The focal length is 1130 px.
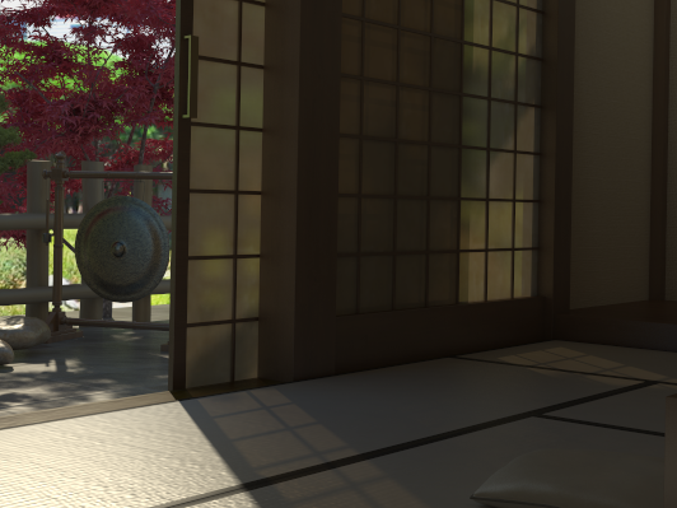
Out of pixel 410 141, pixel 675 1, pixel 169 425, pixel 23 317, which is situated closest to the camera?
pixel 169 425

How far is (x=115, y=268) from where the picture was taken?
6207 millimetres

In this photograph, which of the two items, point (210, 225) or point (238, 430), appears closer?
point (238, 430)

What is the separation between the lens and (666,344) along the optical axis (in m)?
5.58

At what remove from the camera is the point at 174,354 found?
415cm

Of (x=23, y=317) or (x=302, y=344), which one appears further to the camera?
(x=23, y=317)

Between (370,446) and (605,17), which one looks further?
(605,17)

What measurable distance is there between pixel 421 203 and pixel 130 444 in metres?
2.34

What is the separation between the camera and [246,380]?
442cm

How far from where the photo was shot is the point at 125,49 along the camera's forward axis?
8.63m

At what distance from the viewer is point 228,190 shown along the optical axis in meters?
4.33

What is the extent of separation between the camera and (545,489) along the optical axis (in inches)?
99.1

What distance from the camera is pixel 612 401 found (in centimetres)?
405

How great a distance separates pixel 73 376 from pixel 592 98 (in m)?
3.26

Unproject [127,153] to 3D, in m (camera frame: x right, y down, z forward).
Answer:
(-1.64, -0.78, 8.74)

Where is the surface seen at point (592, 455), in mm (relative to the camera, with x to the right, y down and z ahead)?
(617, 488, 2776)

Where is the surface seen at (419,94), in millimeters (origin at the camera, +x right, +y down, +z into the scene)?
(367, -723, 5100)

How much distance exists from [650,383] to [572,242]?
185cm

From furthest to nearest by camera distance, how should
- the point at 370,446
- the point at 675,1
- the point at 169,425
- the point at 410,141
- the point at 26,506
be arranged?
the point at 675,1
the point at 410,141
the point at 169,425
the point at 370,446
the point at 26,506

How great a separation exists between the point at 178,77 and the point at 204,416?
4.19 feet

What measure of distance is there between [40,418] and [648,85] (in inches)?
184

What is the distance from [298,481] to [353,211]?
2116 millimetres

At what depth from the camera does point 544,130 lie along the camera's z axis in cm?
595
